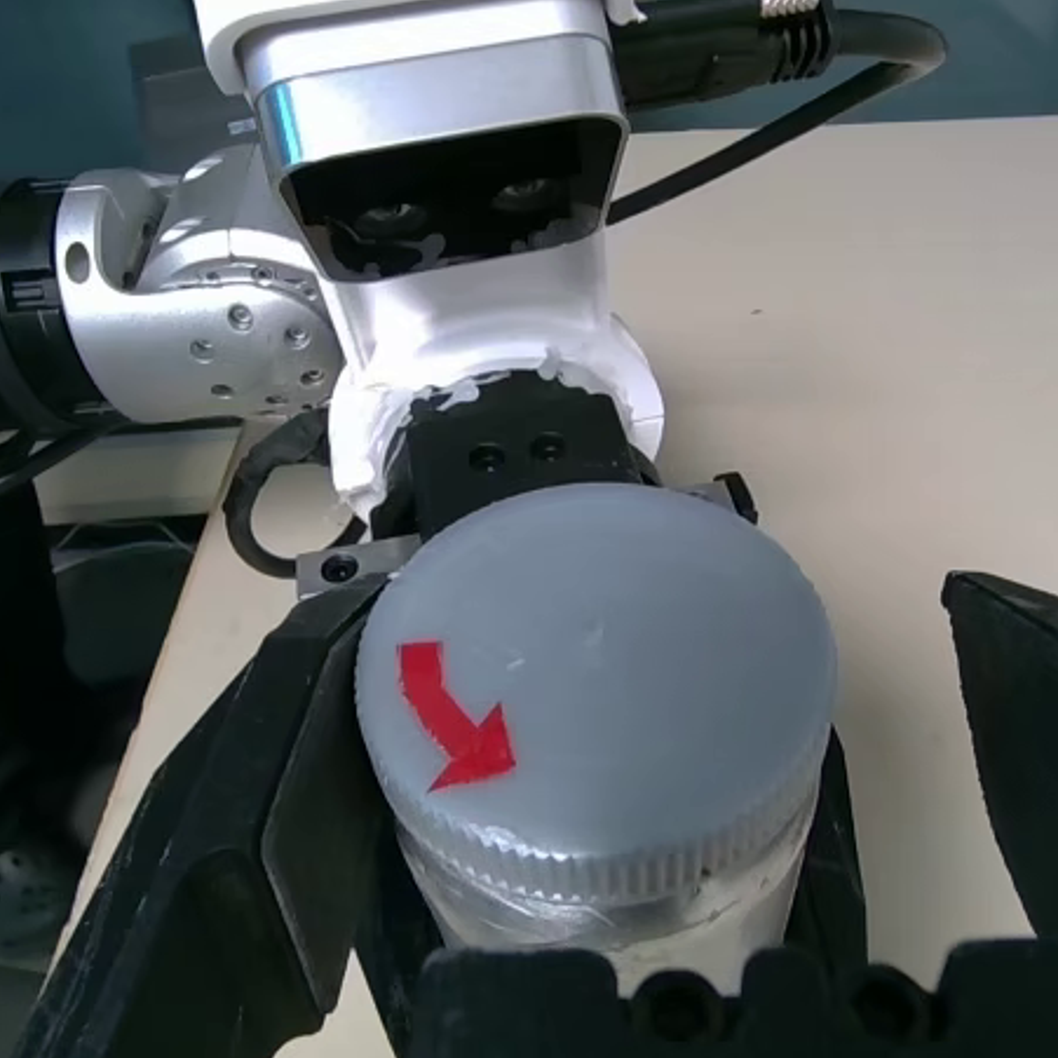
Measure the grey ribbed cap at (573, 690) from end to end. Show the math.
Actual span ≈ 4.9 cm
Edges: (357, 672), (829, 713)
Span in the image = √((829 − 357)² + (713 − 672)²) = 474 px
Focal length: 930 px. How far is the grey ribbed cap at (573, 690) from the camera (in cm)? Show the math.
Depth = focal length × actual span / span in the image = 930 × 4.9 / 474 = 9.6 cm
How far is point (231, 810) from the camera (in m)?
0.079
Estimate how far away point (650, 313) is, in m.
0.432
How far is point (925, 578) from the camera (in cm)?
31.2
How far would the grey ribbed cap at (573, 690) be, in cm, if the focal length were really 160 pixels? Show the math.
Depth = focal length × actual span / span in the image = 160 × 4.9 / 474 = 1.7 cm
